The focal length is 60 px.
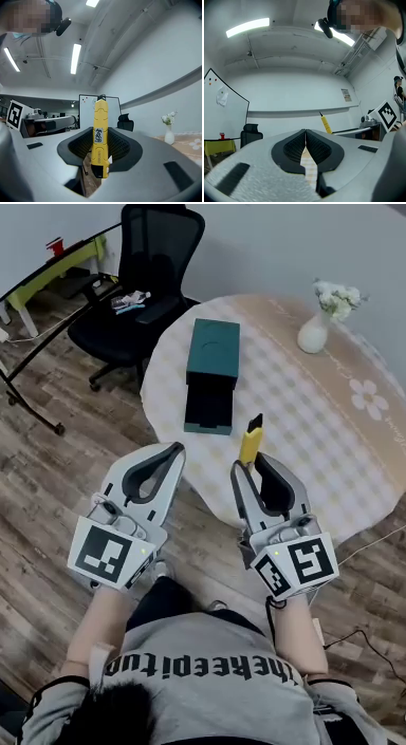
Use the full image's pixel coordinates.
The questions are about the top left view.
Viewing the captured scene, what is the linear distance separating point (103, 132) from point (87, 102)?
1.358 metres

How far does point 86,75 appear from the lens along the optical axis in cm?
296.5

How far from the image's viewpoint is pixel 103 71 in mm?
2486

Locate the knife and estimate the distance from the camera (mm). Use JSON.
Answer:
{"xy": [99, 118], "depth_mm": 109}

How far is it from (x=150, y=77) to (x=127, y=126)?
3.778ft

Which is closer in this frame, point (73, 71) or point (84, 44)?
point (84, 44)

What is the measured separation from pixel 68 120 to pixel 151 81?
146.0 centimetres

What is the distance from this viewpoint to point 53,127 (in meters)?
0.113

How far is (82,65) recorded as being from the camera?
218.5cm

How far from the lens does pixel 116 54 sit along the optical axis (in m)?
1.709

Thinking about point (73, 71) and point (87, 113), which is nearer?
point (87, 113)

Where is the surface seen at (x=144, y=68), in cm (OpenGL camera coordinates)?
(100.3, 75.2, -107.4)

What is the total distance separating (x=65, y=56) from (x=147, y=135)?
11.993ft

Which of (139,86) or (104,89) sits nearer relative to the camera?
(139,86)

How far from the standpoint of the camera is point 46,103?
12.960 ft

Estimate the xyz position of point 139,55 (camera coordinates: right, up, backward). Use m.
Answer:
(0.989, 1.156, -1.136)

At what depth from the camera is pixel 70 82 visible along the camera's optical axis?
3.096 metres

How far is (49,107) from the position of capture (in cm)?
396.3
